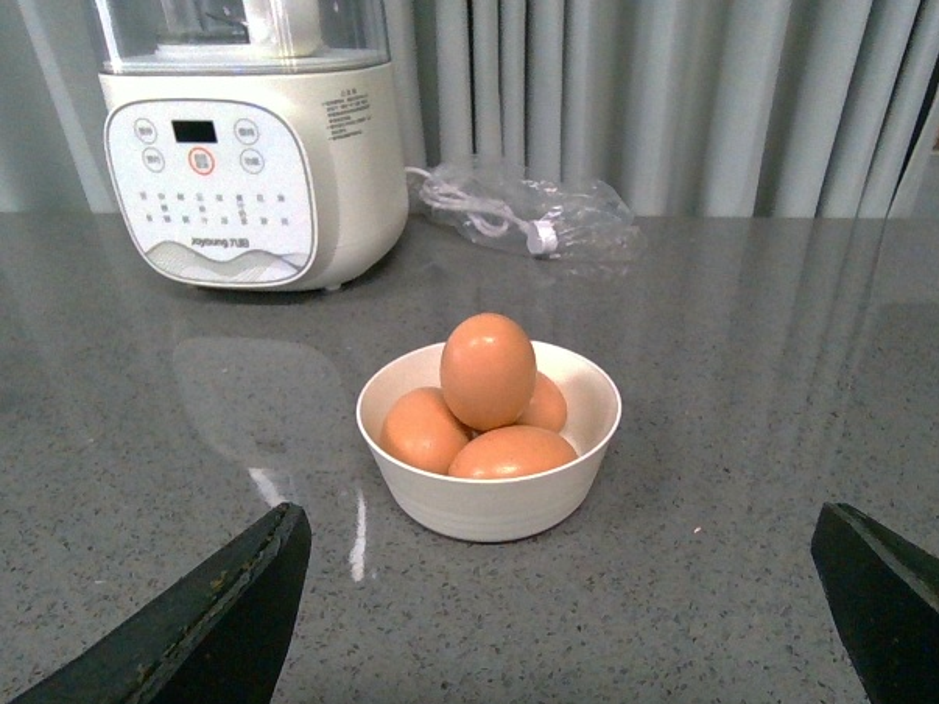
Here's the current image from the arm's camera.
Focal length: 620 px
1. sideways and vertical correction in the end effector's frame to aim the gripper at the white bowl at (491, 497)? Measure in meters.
0.012 meters to the left / 0.086 meters down.
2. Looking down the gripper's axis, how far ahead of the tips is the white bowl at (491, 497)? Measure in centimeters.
10.6 centimeters.
